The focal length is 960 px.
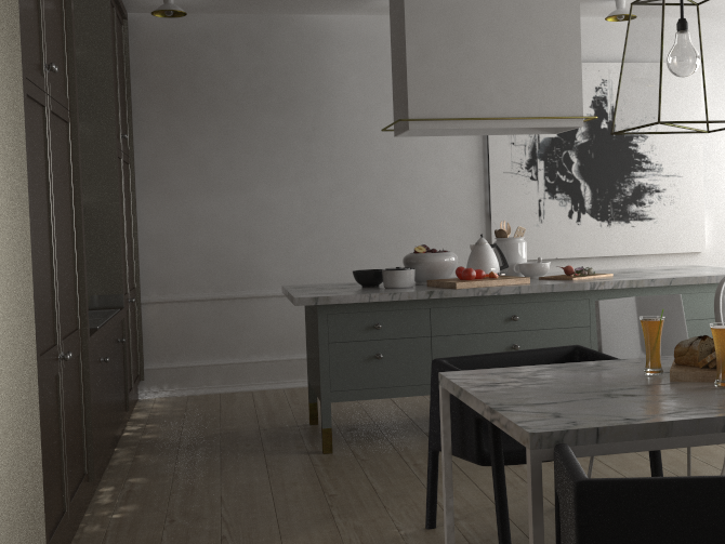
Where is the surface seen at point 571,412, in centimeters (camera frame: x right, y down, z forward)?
(49, 33, 222)

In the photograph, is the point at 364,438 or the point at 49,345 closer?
the point at 49,345

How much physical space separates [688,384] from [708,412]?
1.19 feet

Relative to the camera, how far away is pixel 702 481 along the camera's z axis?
5.24 ft

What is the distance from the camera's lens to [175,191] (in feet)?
19.9

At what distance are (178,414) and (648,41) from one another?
12.4 ft

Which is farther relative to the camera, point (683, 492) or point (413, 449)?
point (413, 449)

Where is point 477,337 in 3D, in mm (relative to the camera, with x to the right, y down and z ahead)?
(538, 308, 4453)

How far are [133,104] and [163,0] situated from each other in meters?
0.79

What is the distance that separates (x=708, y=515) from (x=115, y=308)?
3.86m

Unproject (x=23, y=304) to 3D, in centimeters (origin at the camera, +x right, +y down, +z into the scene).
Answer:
(-90, 9, 264)

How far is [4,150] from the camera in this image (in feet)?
8.56

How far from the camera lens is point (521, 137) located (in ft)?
20.7

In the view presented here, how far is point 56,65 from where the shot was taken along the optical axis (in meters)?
3.38

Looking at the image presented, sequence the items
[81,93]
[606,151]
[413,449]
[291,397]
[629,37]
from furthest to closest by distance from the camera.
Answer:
[606,151] → [291,397] → [81,93] → [413,449] → [629,37]

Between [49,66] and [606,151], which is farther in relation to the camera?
[606,151]

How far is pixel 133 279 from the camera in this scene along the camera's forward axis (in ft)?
19.5

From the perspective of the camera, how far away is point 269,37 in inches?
240

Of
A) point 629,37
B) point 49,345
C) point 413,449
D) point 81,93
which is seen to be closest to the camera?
point 629,37

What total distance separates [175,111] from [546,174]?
2436 mm

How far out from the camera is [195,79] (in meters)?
6.04

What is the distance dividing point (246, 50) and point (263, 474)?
3013 millimetres

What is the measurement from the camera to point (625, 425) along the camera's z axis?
2.07m
